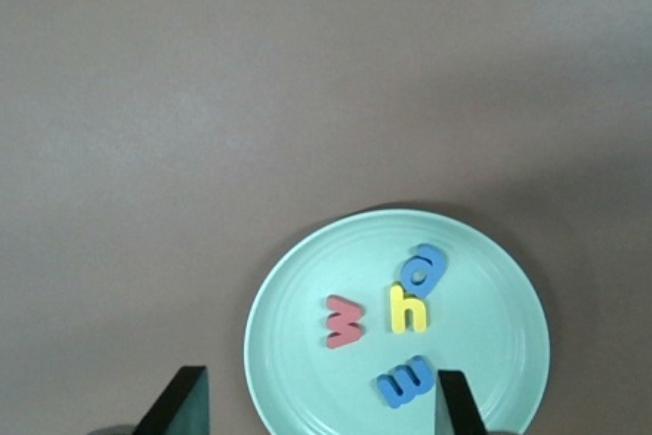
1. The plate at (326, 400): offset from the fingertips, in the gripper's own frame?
1.3 cm left, 10.3 cm down, 23.1 cm forward
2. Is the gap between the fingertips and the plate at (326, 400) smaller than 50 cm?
Yes
